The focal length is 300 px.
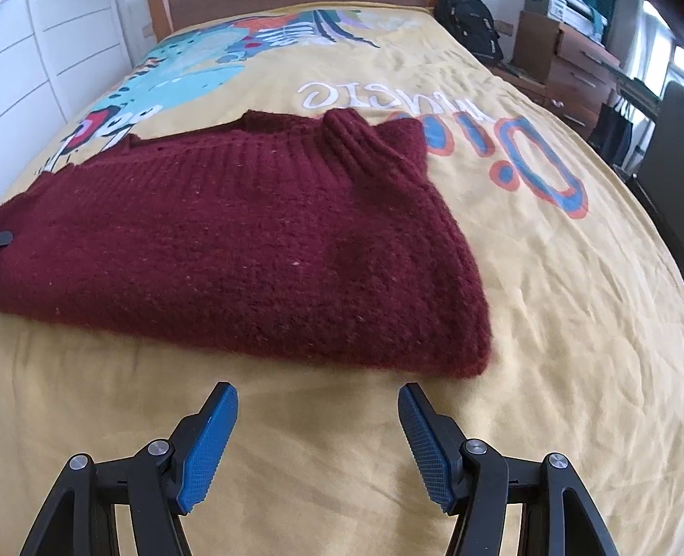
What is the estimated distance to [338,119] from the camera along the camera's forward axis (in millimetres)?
222

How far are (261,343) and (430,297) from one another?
8.0cm

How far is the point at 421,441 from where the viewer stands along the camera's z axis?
0.082 meters

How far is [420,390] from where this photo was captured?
100 millimetres

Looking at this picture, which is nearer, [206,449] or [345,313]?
[206,449]

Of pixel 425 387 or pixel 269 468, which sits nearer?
pixel 269 468

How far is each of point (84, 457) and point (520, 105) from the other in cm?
71.8

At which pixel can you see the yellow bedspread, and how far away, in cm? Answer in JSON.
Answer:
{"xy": [568, 364], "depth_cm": 14.2}

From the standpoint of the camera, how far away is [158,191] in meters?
0.186

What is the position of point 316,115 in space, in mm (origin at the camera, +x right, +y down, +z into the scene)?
(-26, -191, 312)

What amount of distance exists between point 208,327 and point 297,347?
0.045m

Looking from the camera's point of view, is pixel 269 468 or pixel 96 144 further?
pixel 96 144

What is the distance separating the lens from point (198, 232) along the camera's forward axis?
15.8cm

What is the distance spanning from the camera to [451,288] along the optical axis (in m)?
0.131

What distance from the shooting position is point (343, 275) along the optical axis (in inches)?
5.56

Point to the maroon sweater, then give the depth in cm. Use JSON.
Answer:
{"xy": [240, 239], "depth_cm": 15.5}

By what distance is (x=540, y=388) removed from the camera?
5.33 inches

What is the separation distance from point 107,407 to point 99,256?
9.7 cm

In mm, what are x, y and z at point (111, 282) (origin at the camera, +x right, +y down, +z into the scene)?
(-132, -1, 135)
